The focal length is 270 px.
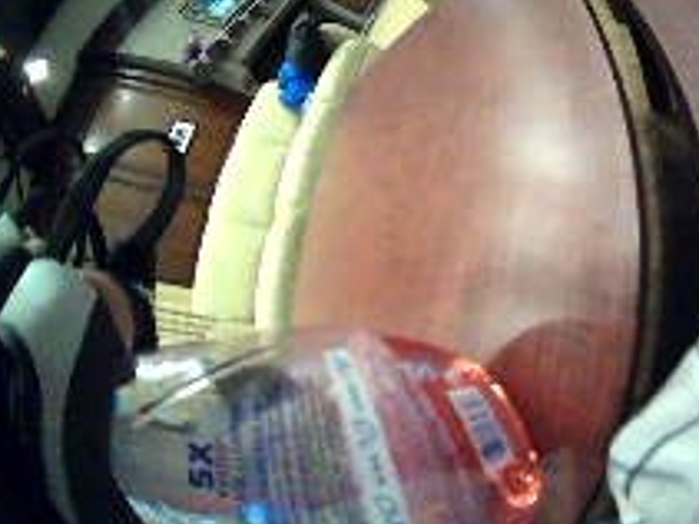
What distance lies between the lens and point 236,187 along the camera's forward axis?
97.4 cm

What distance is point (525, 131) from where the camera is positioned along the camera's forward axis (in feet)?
0.437

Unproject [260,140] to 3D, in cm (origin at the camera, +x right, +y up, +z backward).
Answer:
(-37.5, 46.2, -98.5)

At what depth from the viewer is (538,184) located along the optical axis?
12.3cm

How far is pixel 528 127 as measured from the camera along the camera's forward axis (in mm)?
131

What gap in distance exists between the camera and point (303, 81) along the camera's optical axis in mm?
925

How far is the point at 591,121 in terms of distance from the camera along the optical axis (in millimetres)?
93

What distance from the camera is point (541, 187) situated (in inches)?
4.77

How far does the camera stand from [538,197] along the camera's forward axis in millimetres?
122

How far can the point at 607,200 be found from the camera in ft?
0.283
